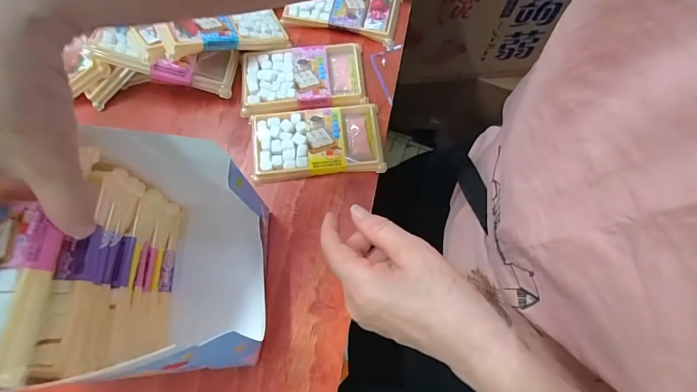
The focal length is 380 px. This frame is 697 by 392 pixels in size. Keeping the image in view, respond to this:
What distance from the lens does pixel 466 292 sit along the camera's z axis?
0.24m

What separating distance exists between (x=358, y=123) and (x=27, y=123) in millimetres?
289

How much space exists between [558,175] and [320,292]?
225mm

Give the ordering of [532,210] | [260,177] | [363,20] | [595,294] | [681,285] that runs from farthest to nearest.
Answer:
[363,20], [260,177], [532,210], [595,294], [681,285]

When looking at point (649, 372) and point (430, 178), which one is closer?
point (649, 372)

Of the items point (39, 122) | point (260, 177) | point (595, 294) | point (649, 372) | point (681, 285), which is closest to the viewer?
point (39, 122)

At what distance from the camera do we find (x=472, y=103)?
968 millimetres

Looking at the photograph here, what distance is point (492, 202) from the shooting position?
36.2cm

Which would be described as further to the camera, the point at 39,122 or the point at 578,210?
the point at 578,210

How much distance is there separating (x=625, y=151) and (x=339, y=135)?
9.74 inches

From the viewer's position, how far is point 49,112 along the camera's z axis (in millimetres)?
173

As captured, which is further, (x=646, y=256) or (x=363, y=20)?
(x=363, y=20)

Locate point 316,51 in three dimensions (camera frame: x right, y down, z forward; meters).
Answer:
(-0.036, -0.162, 0.430)

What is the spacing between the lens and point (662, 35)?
0.19m

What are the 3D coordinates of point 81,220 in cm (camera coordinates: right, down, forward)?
(-15.6, 1.4, 22.4)

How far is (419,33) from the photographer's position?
749 millimetres

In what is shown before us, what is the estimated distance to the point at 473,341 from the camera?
236 mm

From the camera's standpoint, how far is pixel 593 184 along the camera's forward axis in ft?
0.79

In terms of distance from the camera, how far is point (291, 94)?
41.2 centimetres

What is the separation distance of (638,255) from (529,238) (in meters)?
0.08

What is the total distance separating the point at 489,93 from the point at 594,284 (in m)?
0.76

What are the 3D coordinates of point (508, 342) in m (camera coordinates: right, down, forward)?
(0.099, 0.091, 0.236)

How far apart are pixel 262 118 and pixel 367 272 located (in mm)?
231
